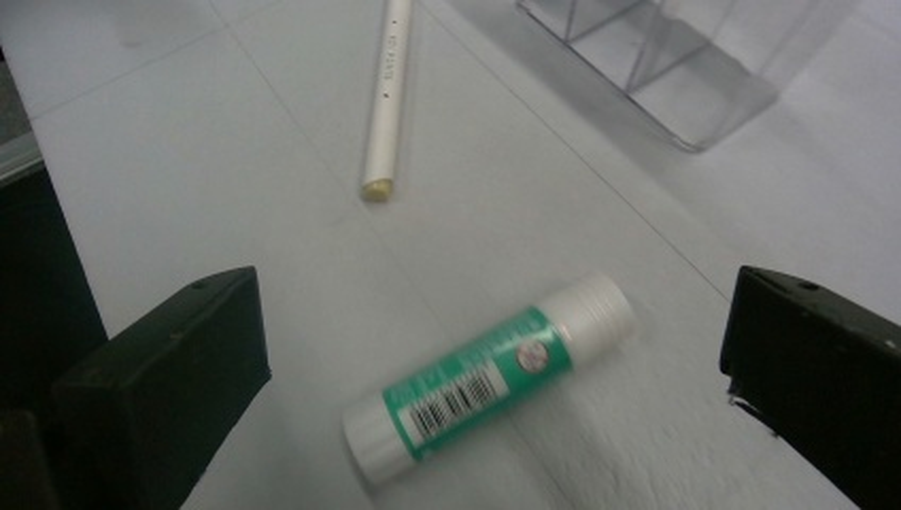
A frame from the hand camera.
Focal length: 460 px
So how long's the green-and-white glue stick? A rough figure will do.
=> Maybe 0.10 meters.
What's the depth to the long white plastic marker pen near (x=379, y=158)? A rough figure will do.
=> It's about 0.19 meters away.
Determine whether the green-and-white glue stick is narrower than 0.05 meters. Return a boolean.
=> true
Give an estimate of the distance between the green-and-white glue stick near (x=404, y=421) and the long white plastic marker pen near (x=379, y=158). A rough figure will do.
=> They're about 0.11 meters apart.
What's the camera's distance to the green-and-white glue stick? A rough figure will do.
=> The green-and-white glue stick sits about 0.14 meters away.
